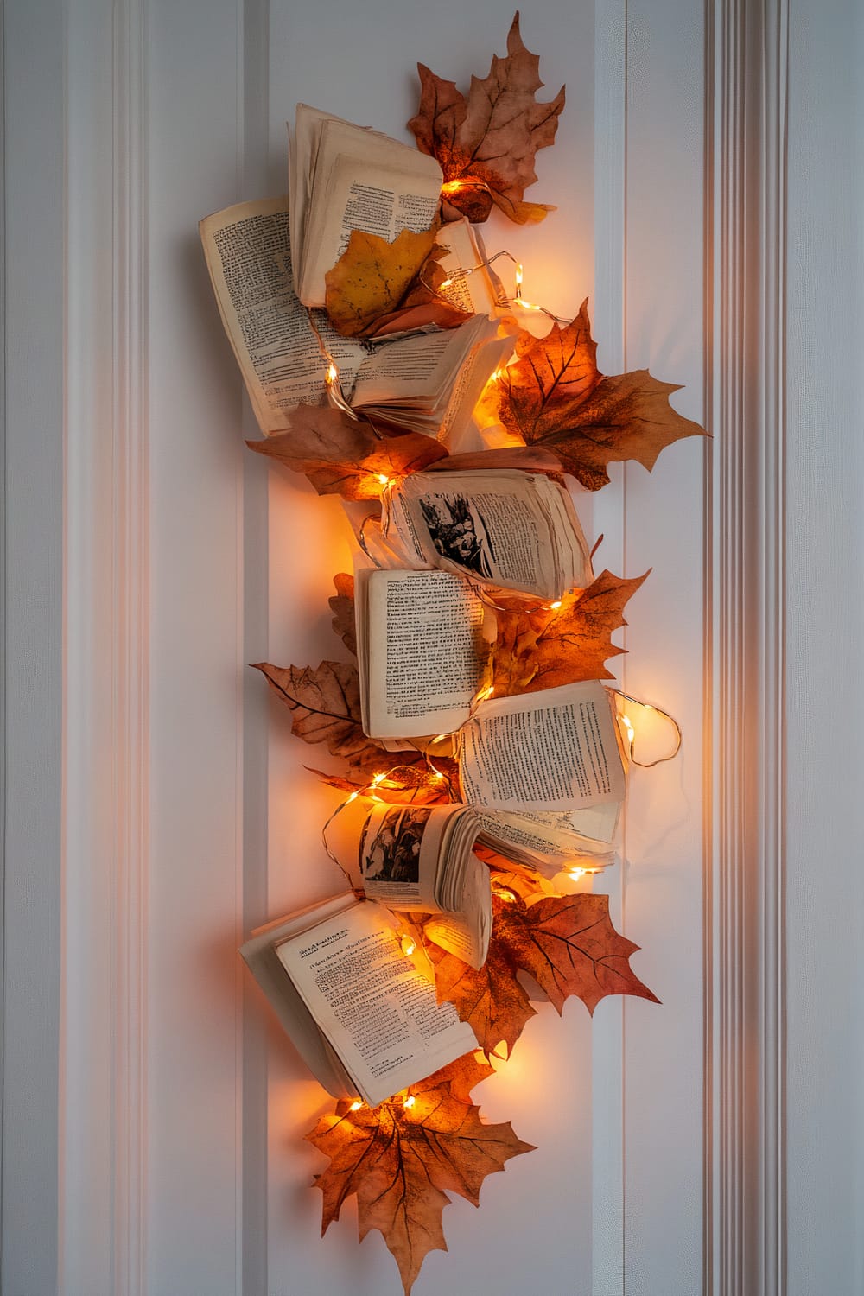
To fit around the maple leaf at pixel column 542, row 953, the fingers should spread 14 cm.
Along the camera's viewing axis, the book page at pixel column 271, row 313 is 74 cm out.
